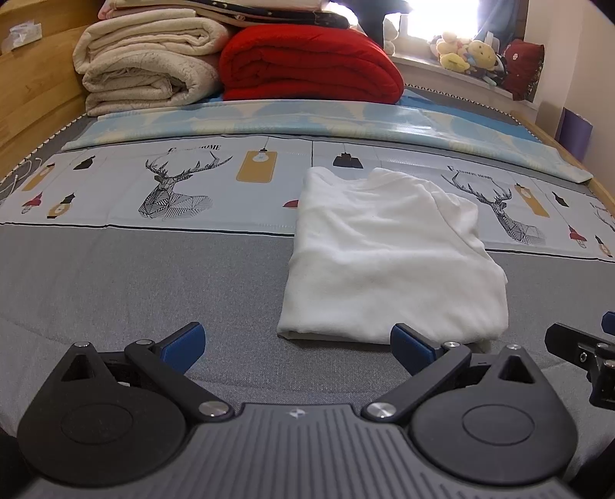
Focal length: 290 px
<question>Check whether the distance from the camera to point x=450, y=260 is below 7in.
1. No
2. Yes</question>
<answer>1</answer>
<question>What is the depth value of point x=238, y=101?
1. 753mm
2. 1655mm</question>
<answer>1</answer>
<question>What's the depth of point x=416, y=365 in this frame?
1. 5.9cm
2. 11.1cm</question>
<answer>2</answer>
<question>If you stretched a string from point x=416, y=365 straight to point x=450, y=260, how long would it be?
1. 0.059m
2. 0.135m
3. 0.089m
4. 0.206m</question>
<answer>4</answer>
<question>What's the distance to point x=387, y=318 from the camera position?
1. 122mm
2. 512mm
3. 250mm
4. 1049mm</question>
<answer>3</answer>
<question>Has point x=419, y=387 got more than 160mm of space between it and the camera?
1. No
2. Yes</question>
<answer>1</answer>
